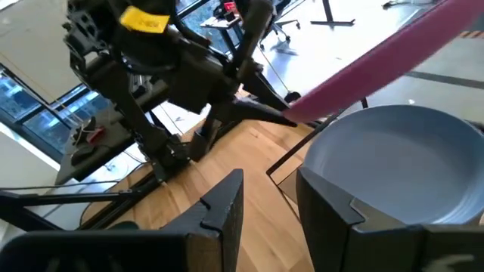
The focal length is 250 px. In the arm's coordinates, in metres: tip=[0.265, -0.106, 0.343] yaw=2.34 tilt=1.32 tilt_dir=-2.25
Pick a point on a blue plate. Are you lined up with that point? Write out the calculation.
Blue plate: at (393, 166)
Where the gripper would land if lowered straight down: below the image
Offset right in the image ≈ 0.101 m
Offset up in the image ≈ 0.154 m
Image right, in the arm's axes = (cos(yaw), sin(yaw)) = (cos(2.34), sin(2.34)) = (-0.696, 0.718)
Image up, in the arm's axes = (-sin(yaw), cos(yaw)) = (-0.718, -0.696)
Move = offset right × image right + offset up × image up = 0.101 × (-0.696, 0.718) + 0.154 × (-0.718, -0.696) = (-0.181, -0.035) m
Target = tip + move = (0.265, -0.106) + (-0.181, -0.035) = (0.084, -0.141) m
Distance to move = √((-0.181)² + (-0.035)²) = 0.184 m
Lined up (within 0.02 m)? 0.184 ≥ 0.02, so no
